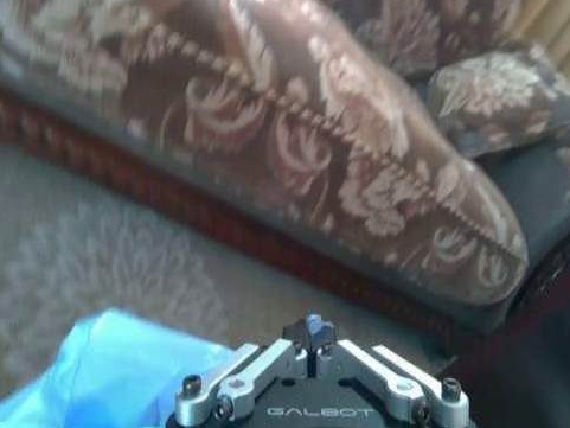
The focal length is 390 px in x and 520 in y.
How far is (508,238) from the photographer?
0.992 m

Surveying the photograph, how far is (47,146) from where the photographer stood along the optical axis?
0.739 metres

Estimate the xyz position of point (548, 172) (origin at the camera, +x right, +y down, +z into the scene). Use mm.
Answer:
(754, -90, 1089)

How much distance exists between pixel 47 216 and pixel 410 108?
87.0 cm

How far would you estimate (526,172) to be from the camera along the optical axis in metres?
1.132

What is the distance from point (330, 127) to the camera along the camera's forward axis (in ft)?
2.378

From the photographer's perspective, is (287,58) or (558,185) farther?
(558,185)

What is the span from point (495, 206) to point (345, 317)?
0.480m

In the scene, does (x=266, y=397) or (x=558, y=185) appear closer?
(x=266, y=397)

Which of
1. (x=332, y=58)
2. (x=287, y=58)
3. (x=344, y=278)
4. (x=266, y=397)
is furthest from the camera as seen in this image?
(x=344, y=278)

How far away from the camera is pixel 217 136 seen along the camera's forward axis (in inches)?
26.86

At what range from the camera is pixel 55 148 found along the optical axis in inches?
29.25

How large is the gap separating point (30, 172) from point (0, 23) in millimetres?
340

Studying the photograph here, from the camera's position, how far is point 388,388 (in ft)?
0.441

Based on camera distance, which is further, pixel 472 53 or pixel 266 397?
pixel 472 53

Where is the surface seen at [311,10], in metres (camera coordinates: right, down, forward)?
(0.068, -0.397, 0.991)

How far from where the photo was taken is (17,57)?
0.574 metres

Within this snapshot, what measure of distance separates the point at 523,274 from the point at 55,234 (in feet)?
3.812

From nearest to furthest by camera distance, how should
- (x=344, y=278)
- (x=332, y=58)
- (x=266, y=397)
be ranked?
1. (x=266, y=397)
2. (x=332, y=58)
3. (x=344, y=278)

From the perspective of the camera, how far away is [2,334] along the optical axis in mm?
648

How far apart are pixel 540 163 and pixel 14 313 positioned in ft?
4.321

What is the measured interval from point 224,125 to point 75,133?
306mm

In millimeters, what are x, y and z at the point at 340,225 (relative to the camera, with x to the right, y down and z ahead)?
(118, 18, 818)
